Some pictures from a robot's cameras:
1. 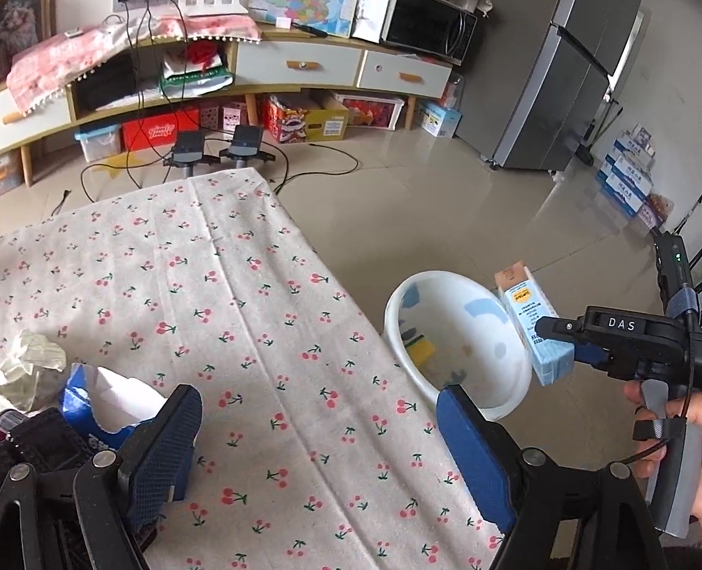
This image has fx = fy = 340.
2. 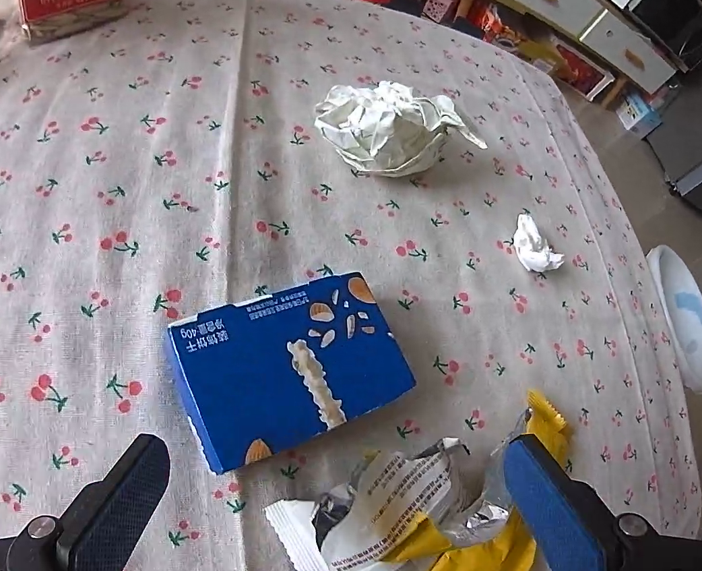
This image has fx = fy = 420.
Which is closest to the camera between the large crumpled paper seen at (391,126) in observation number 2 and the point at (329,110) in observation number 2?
Pretty sure it's the large crumpled paper seen at (391,126) in observation number 2.
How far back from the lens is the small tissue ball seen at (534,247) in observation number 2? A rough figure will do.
It's 26 centimetres away.
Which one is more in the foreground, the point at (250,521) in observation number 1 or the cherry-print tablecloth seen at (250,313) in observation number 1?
Going with the point at (250,521) in observation number 1.
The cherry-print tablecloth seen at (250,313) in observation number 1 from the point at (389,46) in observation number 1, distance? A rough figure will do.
It's about 128 centimetres.
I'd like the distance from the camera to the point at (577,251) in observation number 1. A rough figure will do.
The point at (577,251) in observation number 1 sits about 129 centimetres away.
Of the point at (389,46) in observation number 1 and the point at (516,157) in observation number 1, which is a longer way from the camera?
The point at (516,157) in observation number 1 is the farther one.
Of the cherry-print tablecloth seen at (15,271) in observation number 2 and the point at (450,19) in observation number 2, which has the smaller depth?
The cherry-print tablecloth seen at (15,271) in observation number 2 is closer to the camera.
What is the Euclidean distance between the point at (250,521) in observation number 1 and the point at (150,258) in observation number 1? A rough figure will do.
Around 26 centimetres, point to point.
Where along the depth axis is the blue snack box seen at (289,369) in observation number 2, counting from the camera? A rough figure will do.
About 15 centimetres from the camera.
